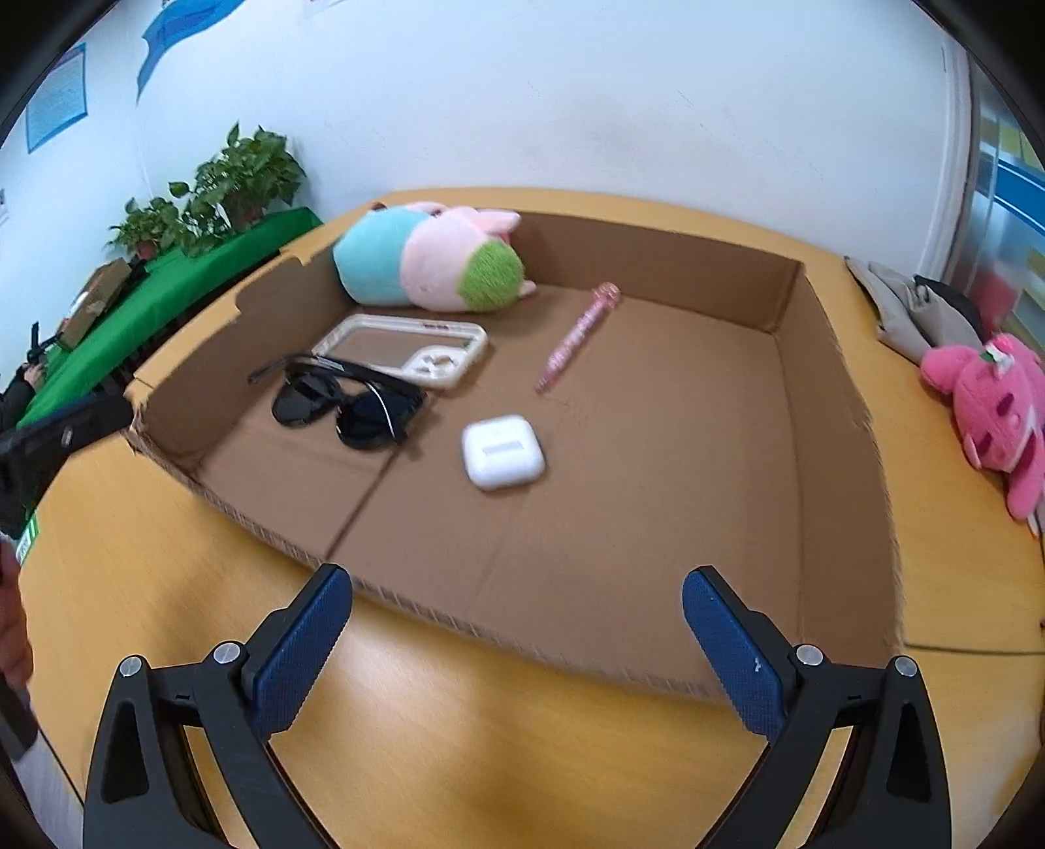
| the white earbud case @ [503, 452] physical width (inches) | 1.7 |
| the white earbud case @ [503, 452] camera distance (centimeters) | 22.5 |
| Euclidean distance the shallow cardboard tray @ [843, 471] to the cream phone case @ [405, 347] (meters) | 0.332 |
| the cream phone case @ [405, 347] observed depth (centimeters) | 32.9 |
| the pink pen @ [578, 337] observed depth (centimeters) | 31.6 |
